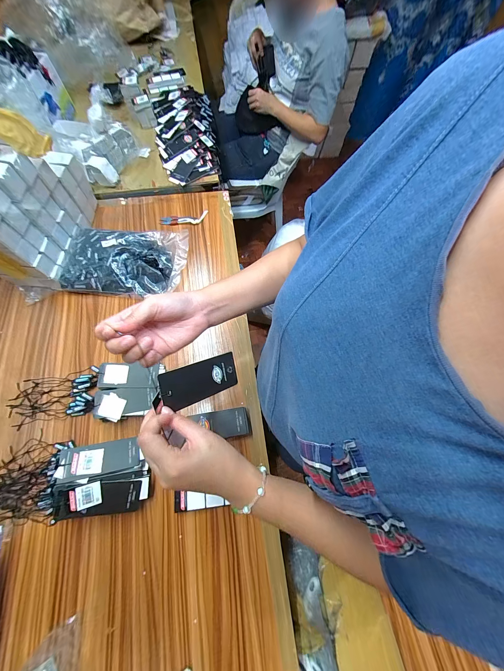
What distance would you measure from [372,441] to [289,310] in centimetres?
13.5

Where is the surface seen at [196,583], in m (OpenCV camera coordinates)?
(-0.093, 0.416, 0.402)

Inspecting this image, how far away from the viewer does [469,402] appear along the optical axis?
132mm

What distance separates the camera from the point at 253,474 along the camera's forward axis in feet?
0.84

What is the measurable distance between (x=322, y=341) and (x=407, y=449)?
10.1 cm

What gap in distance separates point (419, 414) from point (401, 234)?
12.3 cm

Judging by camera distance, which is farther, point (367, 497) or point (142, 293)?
point (142, 293)

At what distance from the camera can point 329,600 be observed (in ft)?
1.31

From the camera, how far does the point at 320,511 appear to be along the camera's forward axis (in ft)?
0.87

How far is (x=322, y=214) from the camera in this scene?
287 mm

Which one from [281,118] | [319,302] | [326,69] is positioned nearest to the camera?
[319,302]

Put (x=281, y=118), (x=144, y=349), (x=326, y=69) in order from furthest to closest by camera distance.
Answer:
1. (x=281, y=118)
2. (x=326, y=69)
3. (x=144, y=349)

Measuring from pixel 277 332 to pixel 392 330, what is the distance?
0.395ft

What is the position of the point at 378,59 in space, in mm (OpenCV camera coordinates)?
(882, -1920, 1671)

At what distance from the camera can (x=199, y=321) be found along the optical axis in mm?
301

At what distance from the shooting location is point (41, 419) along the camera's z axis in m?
0.48

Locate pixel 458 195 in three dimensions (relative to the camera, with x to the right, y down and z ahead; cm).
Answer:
(12.2, -8.3, 14.2)

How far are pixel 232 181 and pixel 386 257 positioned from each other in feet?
3.85

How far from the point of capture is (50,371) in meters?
0.51

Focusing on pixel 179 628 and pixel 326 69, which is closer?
pixel 179 628

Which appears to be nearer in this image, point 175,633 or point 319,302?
point 319,302

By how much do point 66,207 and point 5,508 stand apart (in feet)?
2.02

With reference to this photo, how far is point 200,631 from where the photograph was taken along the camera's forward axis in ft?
1.24
